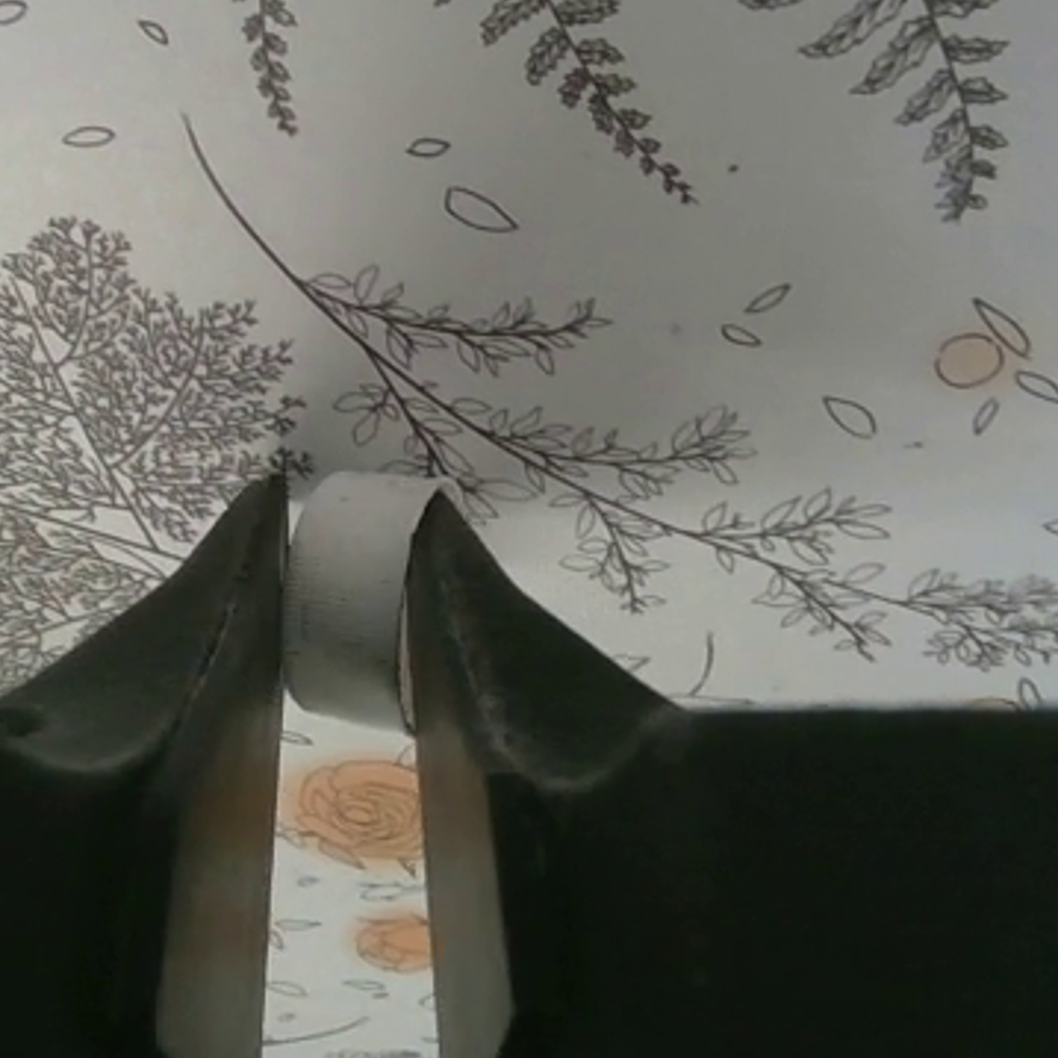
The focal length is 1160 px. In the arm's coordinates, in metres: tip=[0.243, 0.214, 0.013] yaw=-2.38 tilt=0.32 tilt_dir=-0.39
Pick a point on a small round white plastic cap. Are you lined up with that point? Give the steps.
Small round white plastic cap: at (358, 605)
Going straight down, the gripper lands at: (348, 512)
Error right in the image ≈ 0.003 m
Error up in the image ≈ 0.000 m
Image right, in the arm's axes = (cos(yaw), sin(yaw)) = (cos(-2.38), sin(-2.38)) = (-0.724, -0.690)
Image up, in the arm's axes = (-sin(yaw), cos(yaw)) = (0.690, -0.724)
Move = error right × image right + error up × image up = 0.003 × (-0.724, -0.690) + 0.000 × (0.690, -0.724) = (-0.002, -0.002) m
New position = tip + move = (0.243, 0.214) + (-0.002, -0.002) = (0.241, 0.212) m
Distance to move = √((-0.002)² + (-0.002)²) = 0.003 m
Lined up (within 0.02 m)? 0.003 < 0.02, so yes
